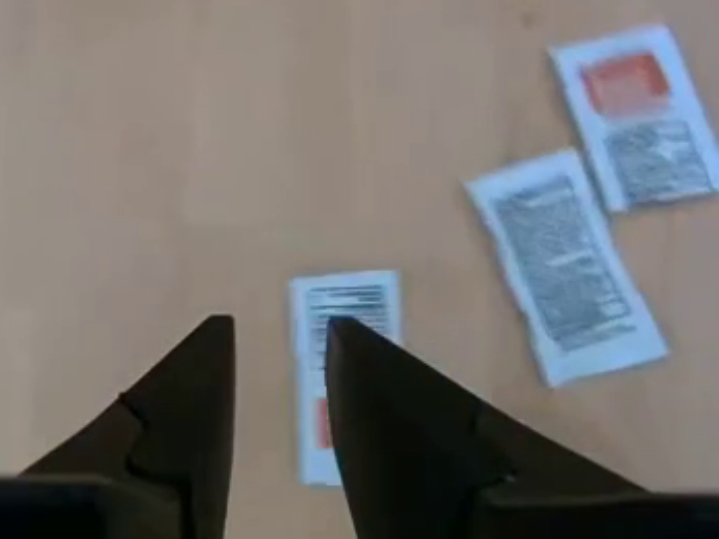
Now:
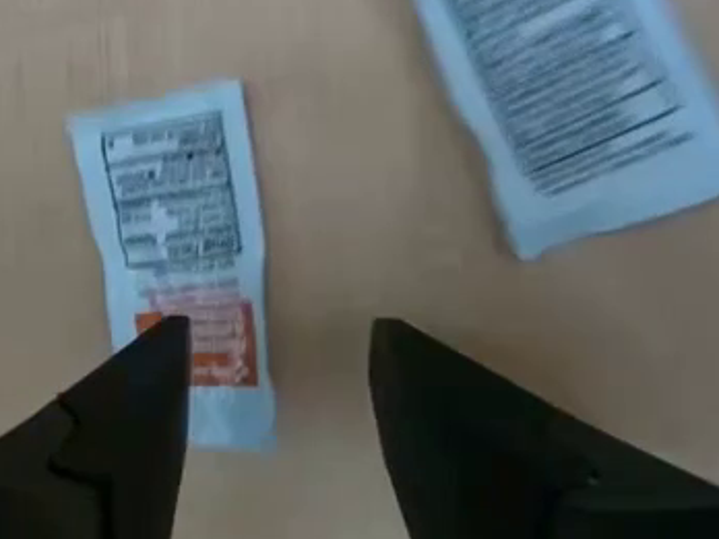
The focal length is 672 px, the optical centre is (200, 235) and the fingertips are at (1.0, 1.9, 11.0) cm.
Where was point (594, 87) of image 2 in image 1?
[586, 297]
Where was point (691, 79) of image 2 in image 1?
[635, 299]
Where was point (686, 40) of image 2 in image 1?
[633, 280]
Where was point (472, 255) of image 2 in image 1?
[522, 381]
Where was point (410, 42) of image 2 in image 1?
[491, 262]
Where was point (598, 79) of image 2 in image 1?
[588, 293]
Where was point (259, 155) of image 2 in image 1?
[405, 311]
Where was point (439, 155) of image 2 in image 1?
[505, 325]
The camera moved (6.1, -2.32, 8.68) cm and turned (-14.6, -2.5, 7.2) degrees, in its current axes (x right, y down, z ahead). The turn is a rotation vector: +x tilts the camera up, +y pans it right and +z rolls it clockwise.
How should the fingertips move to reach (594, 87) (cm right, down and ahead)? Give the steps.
In image 1: (586, 297)
Lens distortion: small
Without the rotation = (586, 297) rotated by (14.6, 2.5, -7.2) degrees = (628, 71)
Disparity in x = 628 - 594 = 34 px
Pixels from centre = 628 - 200 = 428 px
Depth = (focal length · move right - pixels from centre · move ahead) / disparity = (672 · 6.1 - 428 · 8.68) / 34 = (4099.2 - 3715.04) / 34 = 384.16 / 34 = 11.3 cm
Right of the camera = (x - centre x) · depth / focal length = (594 - 200) · 11.3 / 672 = 6.6 cm
Down from the camera = (y - centre y) · depth / focal length = (87 - 235) · 11.3 / 672 = -2.5 cm
Offset = (right, down, depth) - fingertips = (6.6, -2.5, 11.3) - (1.0, 1.9, 11.0) = (5.6, -4.4, 0.3) cm
Between the fingers? no
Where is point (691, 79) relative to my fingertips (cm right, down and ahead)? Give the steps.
In image 1: (635, 299)
Lens distortion: small, but the shift is too small to rely on once the turn is undone
Depth ≈ 9.9 cm
Right of the camera = (x - centre x) · depth / focal length = (691 - 200) · 9.9 / 672 = 7.2 cm
Down from the camera = (y - centre y) · depth / focal length = (79 - 235) · 9.9 / 672 = -2.3 cm
Offset = (right, down, depth) - fingertips = (7.2, -2.3, 9.9) - (1.0, 1.9, 11.0) = (6.2, -4.2, -1.1) cm
Between the fingers? no
